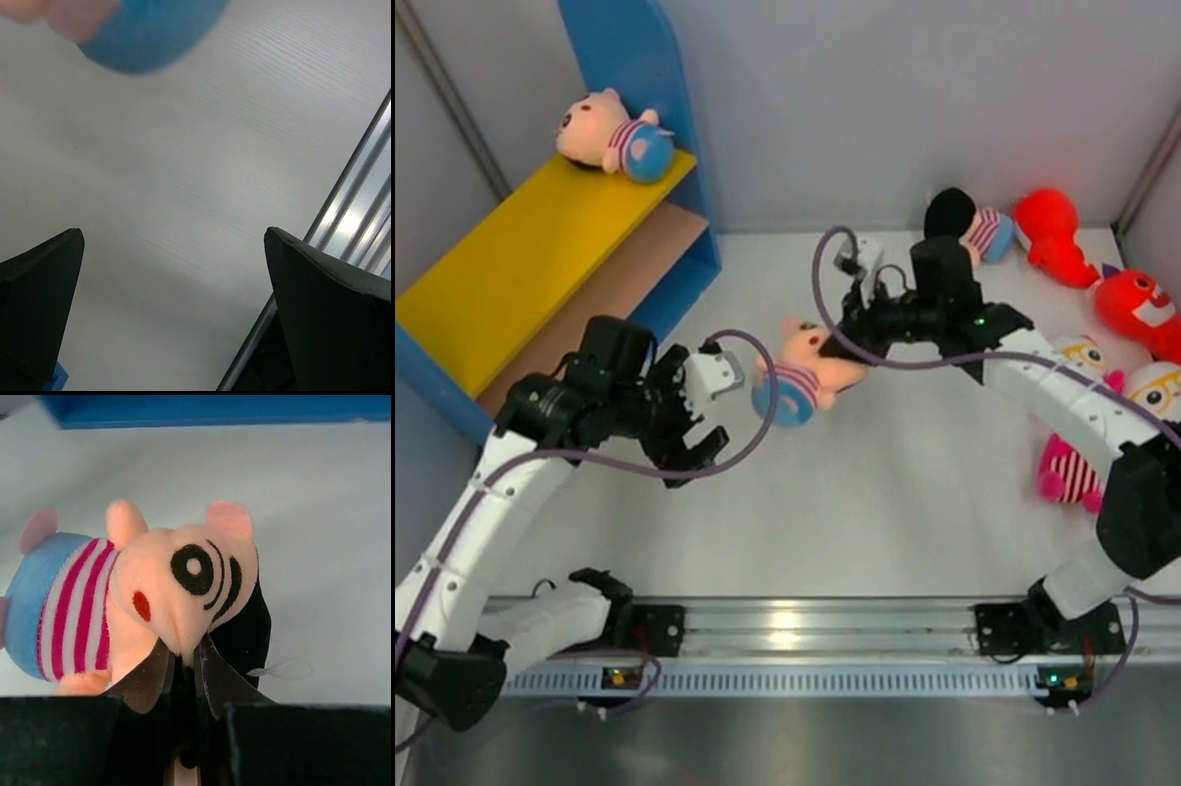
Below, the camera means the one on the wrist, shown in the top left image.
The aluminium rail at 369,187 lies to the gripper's right.
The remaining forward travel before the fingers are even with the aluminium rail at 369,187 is 15 centimetres.
